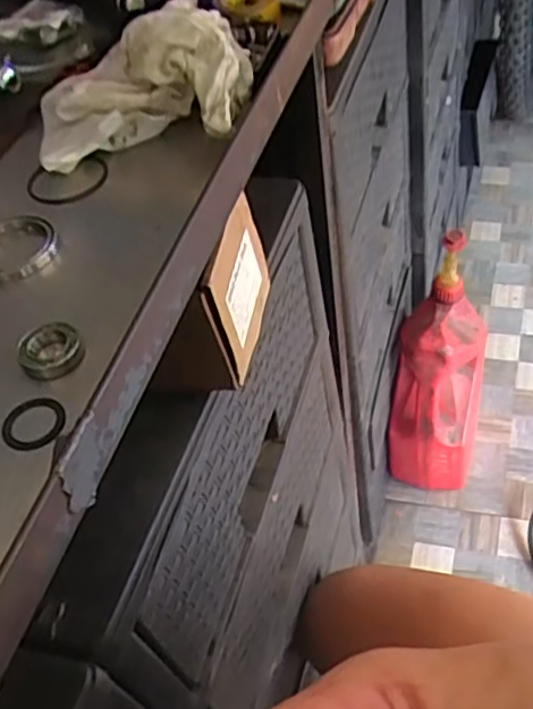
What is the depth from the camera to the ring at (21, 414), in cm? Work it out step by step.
Opposite edges: (1, 424), (65, 424)
True size parallel to the image plane ≈ 2.4 cm
Size in pixels = 65 − 1 = 64 px
Focal length ≈ 730 px
Distance from the camera = focal length × true size / size in pixels = 730 × 2.4 / 64 = 27.4 cm
